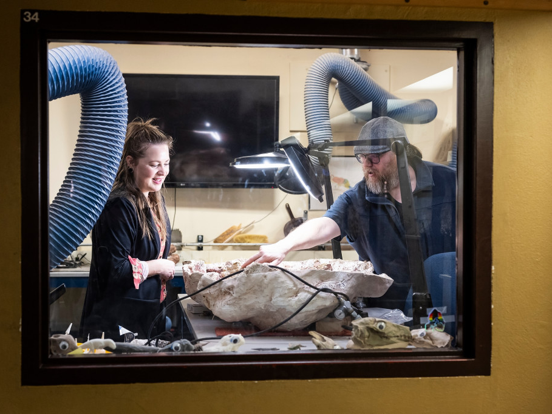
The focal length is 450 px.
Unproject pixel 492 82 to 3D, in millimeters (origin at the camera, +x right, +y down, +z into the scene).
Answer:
(694, -399, 1470)

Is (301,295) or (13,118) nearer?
(13,118)

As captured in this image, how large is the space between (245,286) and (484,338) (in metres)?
0.83

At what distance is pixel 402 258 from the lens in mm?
1811

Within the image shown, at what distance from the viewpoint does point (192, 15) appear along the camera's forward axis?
1373 millimetres

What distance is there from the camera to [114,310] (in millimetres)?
1617

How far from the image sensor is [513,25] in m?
1.49

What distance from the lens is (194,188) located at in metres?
1.66

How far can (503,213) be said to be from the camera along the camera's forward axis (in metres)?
1.48

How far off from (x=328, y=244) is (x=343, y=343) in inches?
15.4

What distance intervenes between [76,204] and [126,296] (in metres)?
0.37

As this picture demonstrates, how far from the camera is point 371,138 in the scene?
5.97 ft

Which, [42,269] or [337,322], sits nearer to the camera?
[42,269]

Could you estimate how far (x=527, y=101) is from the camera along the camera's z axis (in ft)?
4.89

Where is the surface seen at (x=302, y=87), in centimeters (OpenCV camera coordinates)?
(10, -45, 171)

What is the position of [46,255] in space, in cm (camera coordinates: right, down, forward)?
(-70, 15, 137)

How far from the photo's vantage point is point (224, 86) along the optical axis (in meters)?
1.66

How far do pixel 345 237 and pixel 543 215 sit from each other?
0.68m

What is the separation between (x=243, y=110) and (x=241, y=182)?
27 cm

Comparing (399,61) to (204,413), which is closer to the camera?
(204,413)

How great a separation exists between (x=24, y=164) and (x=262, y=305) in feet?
3.00
